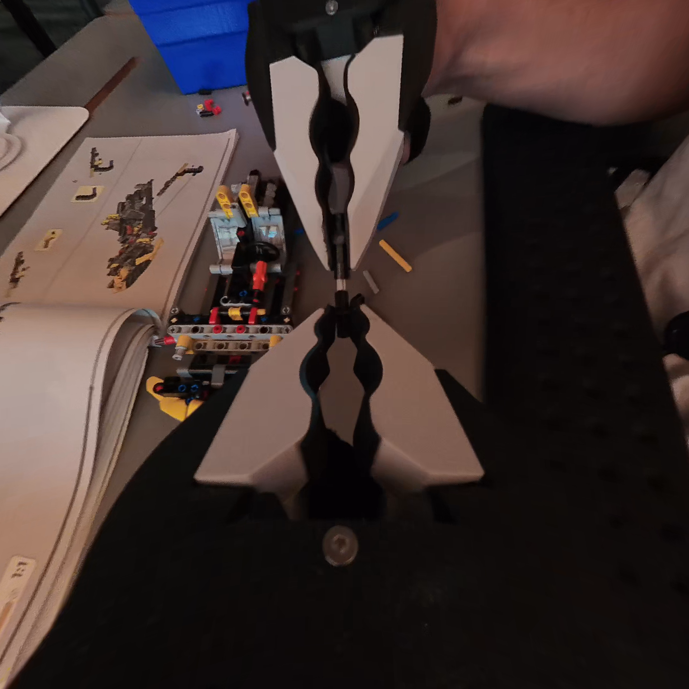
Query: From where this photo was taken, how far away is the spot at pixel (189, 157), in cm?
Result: 32.4cm
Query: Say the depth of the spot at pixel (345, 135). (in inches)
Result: 7.1in
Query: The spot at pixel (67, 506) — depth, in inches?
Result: 7.0in
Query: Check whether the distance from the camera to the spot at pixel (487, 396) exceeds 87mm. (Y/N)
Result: Y
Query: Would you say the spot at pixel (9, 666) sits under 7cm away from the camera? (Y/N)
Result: N
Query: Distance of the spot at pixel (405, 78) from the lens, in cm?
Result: 12.9cm
